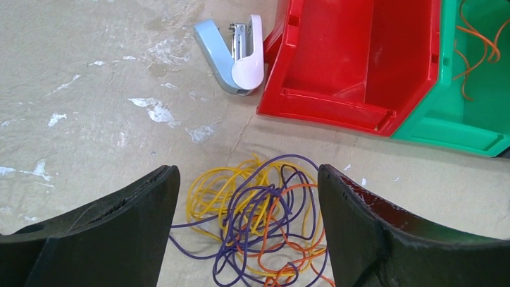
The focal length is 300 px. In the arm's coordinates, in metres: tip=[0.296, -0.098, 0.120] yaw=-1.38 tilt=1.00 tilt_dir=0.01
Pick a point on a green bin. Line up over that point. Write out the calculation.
Green bin: at (504, 94)
Going straight down, the gripper lands at: (217, 168)
Error right in the image ~ 0.263 m
Error up in the image ~ 0.069 m
Image right, in the arm's axes = (cos(yaw), sin(yaw)) = (cos(-1.38), sin(-1.38)) = (0.190, -0.982)
Image up, in the arm's axes = (-sin(yaw), cos(yaw)) = (0.982, 0.190)
Move = error right * image right + error up * image up = 0.263 * (0.190, -0.982) + 0.069 * (0.982, 0.190) = (0.118, -0.245) m
New position = tip + move = (0.296, -0.098) + (0.118, -0.245) = (0.414, -0.343) m
Length of the move = sqrt(0.118**2 + (-0.245)**2) = 0.272 m
Already lined up (within 0.02 m)? 0.272 >= 0.02, so no
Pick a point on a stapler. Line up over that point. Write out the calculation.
Stapler: at (237, 65)
Going straight down, the gripper lands at: (217, 168)
Error right in the image ~ 0.009 m
Error up in the image ~ 0.081 m
Image right, in the arm's axes = (cos(yaw), sin(yaw)) = (cos(-1.38), sin(-1.38)) = (0.190, -0.982)
Image up, in the arm's axes = (-sin(yaw), cos(yaw)) = (0.982, 0.190)
Move = error right * image right + error up * image up = 0.009 * (0.190, -0.982) + 0.081 * (0.982, 0.190) = (0.081, 0.007) m
New position = tip + move = (0.296, -0.098) + (0.081, 0.007) = (0.377, -0.091) m
Length of the move = sqrt(0.081**2 + 0.007**2) = 0.081 m
Already lined up (within 0.02 m)? 0.081 >= 0.02, so no
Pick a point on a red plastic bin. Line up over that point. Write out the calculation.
Red plastic bin: at (352, 40)
Going straight down, the gripper lands at: (217, 168)
Error right in the image ~ 0.128 m
Error up in the image ~ 0.124 m
Image right, in the arm's axes = (cos(yaw), sin(yaw)) = (cos(-1.38), sin(-1.38)) = (0.190, -0.982)
Image up, in the arm's axes = (-sin(yaw), cos(yaw)) = (0.982, 0.190)
Move = error right * image right + error up * image up = 0.128 * (0.190, -0.982) + 0.124 * (0.982, 0.190) = (0.146, -0.102) m
New position = tip + move = (0.296, -0.098) + (0.146, -0.102) = (0.442, -0.200) m
Length of the move = sqrt(0.146**2 + (-0.102)**2) = 0.178 m
Already lined up (within 0.02 m)? 0.178 >= 0.02, so no
